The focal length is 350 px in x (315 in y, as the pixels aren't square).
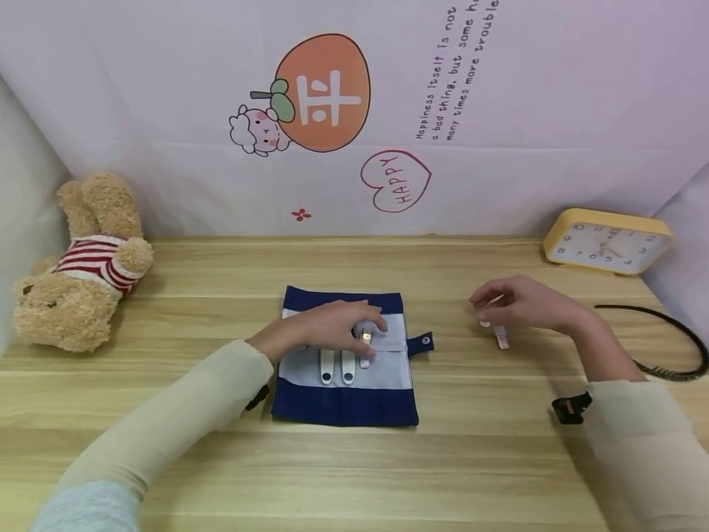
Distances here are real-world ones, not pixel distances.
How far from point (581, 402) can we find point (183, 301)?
0.542 meters

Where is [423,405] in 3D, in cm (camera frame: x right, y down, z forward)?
(8.6, 19.7, 45.9)

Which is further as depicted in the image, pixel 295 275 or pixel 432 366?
pixel 295 275

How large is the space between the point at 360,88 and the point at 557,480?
1.837ft

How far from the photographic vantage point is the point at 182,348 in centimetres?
48.4

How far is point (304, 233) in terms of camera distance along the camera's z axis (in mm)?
660

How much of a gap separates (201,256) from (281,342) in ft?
1.029

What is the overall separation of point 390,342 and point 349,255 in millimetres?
189

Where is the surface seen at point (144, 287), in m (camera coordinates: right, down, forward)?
(-0.351, 0.041, 0.553)

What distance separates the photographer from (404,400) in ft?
1.490

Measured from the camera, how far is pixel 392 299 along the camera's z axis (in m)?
0.573

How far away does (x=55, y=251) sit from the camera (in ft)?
1.735

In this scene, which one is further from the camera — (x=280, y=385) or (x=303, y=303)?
(x=303, y=303)

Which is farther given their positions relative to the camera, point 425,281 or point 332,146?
point 425,281

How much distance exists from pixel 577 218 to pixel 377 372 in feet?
1.403

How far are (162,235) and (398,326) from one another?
18.72 inches

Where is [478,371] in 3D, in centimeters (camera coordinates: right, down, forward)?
(16.6, 16.1, 50.4)

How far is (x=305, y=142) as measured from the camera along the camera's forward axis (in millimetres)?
502

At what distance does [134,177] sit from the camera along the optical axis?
21.08 inches

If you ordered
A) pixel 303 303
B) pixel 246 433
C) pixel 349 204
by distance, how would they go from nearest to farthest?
pixel 246 433 → pixel 303 303 → pixel 349 204

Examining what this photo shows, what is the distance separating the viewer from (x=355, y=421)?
44.3 cm

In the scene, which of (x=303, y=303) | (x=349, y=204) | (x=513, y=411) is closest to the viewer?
(x=513, y=411)

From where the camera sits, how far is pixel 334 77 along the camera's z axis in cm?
43.6
